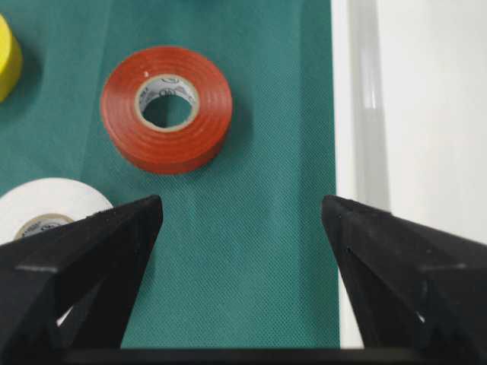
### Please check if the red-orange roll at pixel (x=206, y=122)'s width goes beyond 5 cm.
yes

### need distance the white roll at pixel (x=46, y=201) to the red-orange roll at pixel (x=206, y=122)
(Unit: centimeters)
9 cm

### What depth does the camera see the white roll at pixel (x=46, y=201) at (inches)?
10 in

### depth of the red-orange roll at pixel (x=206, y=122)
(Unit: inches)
11 in

